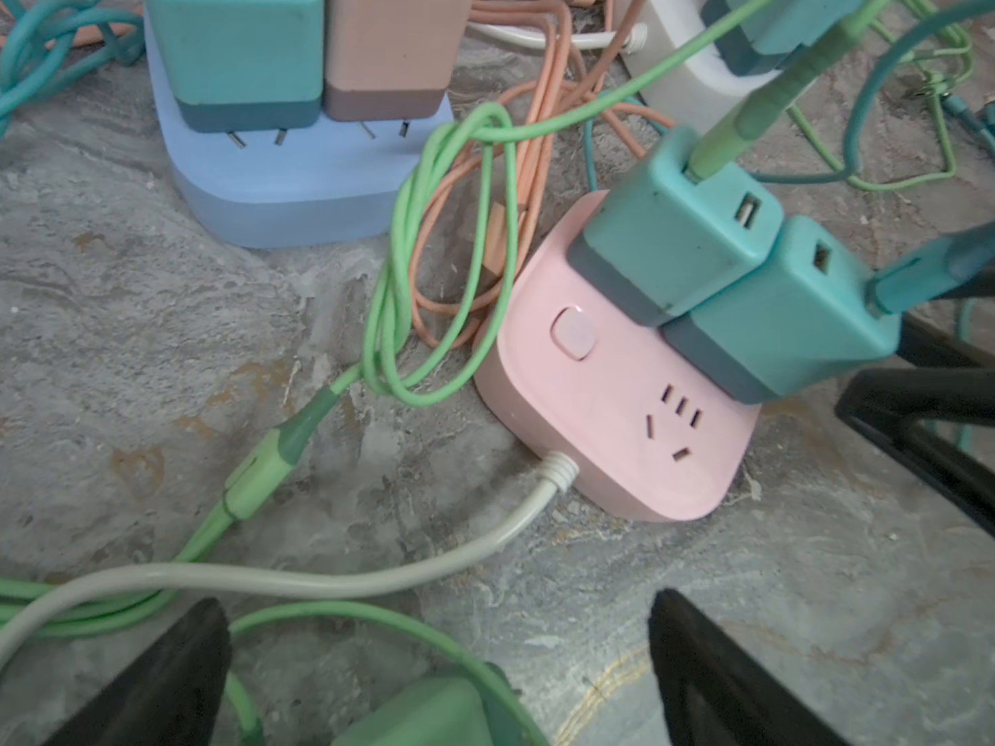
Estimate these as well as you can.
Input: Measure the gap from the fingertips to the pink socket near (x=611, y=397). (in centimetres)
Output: 9.1 centimetres
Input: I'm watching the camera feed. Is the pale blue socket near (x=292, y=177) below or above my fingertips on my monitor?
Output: above
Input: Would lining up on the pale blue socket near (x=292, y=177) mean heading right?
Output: no
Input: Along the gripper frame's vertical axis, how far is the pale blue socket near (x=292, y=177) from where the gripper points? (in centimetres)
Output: up: 7.0 centimetres
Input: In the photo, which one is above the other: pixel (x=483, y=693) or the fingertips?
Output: the fingertips
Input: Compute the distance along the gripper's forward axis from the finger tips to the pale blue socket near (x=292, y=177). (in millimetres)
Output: 93 millimetres
